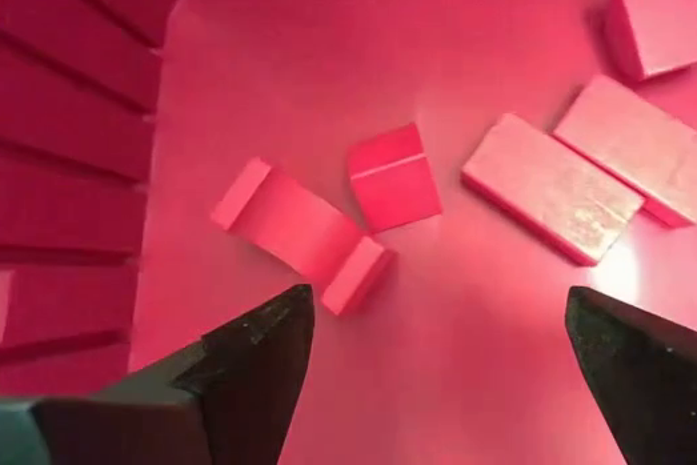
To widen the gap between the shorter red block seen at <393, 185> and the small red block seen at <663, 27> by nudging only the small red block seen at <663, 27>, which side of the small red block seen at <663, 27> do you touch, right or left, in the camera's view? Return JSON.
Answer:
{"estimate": "left"}
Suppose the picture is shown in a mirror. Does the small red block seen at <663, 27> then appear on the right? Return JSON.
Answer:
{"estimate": "no"}
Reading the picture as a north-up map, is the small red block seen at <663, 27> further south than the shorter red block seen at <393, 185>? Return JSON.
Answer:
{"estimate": "no"}
